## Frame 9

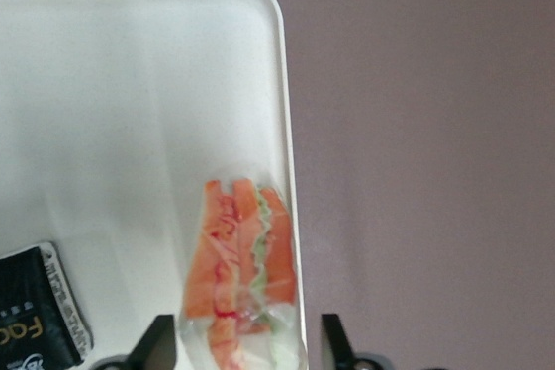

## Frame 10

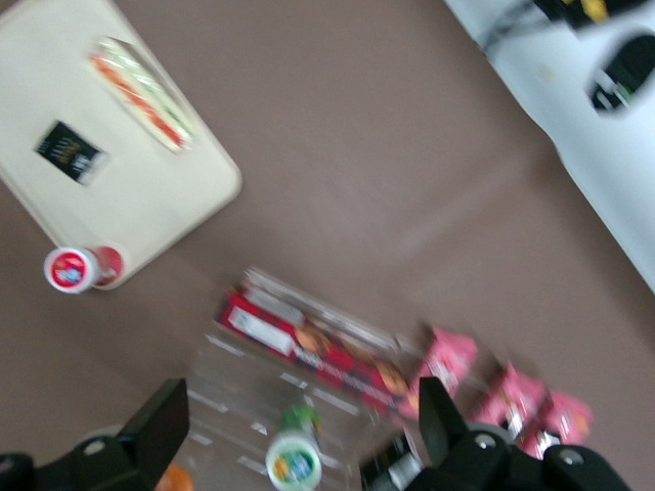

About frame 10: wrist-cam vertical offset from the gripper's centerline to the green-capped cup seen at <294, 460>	195 mm down
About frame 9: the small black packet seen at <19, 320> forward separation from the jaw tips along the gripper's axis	50 mm
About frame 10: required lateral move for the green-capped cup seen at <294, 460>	left
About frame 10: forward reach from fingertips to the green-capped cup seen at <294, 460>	220 mm
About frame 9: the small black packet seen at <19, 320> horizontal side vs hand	left
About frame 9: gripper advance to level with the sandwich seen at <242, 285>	20 mm
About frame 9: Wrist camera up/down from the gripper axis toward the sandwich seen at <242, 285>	up
